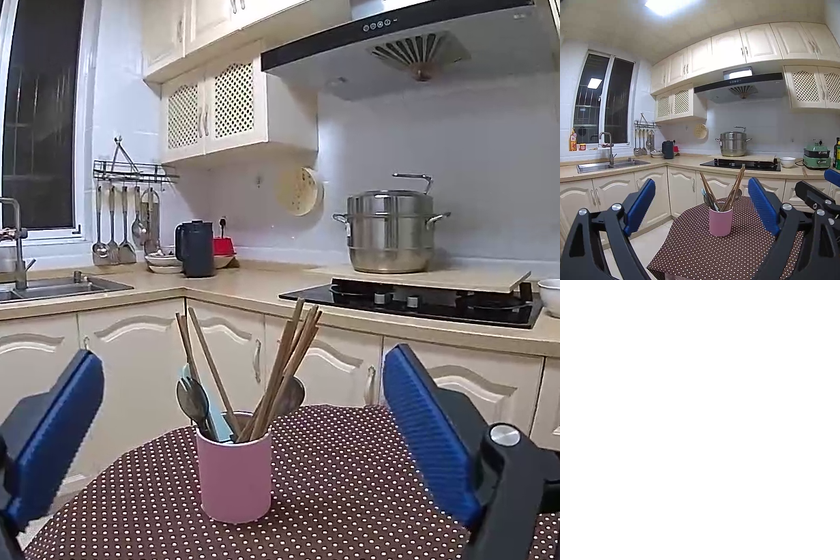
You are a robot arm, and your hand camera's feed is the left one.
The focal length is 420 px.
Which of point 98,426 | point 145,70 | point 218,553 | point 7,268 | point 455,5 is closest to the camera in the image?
point 218,553

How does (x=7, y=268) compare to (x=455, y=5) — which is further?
(x=7, y=268)

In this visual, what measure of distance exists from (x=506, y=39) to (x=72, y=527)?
1377 mm

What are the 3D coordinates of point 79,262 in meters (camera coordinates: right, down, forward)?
(-0.903, -0.068, 1.757)

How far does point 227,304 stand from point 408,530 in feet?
3.471

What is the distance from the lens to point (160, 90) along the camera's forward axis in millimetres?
1953

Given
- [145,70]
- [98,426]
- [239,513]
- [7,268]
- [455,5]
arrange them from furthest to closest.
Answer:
[145,70] → [7,268] → [98,426] → [455,5] → [239,513]

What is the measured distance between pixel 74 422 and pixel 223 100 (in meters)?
1.749

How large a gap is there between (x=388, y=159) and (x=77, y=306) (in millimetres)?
1226

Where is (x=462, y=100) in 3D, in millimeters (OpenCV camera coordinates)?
(657, -609, 1294)

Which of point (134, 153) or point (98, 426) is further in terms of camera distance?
point (134, 153)

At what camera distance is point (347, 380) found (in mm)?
1083

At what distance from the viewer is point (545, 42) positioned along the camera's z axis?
2.834 feet

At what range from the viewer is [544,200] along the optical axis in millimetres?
1159

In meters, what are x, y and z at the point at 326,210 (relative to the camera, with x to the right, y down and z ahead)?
(0.200, -0.288, 1.760)

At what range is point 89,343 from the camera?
125.2 centimetres

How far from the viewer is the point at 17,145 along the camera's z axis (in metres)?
1.538

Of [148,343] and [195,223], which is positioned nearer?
[148,343]

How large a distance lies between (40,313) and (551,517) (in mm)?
1294

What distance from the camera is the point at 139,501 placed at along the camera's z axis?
1.411 ft

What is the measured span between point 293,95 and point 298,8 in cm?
40.5

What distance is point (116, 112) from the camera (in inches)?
70.85

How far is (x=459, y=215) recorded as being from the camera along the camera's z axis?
54.24 inches
